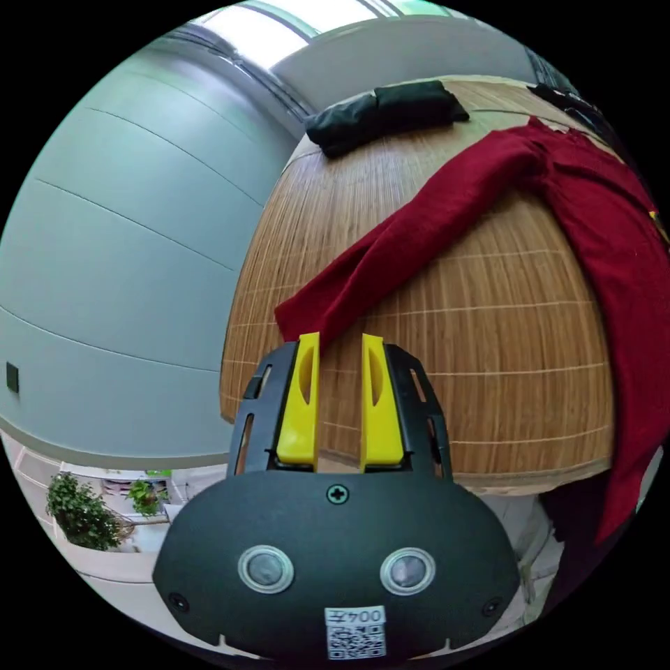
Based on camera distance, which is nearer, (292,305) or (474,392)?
(474,392)

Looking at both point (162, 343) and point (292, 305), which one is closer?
point (292, 305)

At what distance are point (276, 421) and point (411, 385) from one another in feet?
0.200

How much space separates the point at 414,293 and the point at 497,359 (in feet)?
0.342

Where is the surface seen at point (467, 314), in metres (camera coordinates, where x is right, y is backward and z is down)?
(0.122, -0.164, -0.025)

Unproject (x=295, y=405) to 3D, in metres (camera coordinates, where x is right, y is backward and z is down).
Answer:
(-0.018, -0.078, 0.027)

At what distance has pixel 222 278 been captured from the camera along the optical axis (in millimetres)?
1005

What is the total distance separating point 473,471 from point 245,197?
161.6 cm

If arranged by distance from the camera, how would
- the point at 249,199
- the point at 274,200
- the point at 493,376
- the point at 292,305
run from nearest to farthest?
the point at 493,376, the point at 292,305, the point at 274,200, the point at 249,199

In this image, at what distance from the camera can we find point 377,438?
0.067m

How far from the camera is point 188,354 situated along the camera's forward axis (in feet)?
2.798

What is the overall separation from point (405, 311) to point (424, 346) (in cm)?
4.1

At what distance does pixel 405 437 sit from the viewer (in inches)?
2.64

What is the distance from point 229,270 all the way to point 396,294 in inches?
45.94

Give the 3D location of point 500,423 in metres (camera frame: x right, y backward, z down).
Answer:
(0.137, -0.125, 0.070)

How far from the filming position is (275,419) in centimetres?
7.2

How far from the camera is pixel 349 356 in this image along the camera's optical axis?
213mm

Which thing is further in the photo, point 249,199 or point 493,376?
point 249,199

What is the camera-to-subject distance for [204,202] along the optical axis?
812 millimetres

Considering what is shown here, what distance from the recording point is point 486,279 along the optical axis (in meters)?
0.160

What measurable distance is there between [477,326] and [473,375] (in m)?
0.046

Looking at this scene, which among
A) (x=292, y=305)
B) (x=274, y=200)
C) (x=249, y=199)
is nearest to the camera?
(x=292, y=305)

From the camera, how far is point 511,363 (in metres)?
0.133
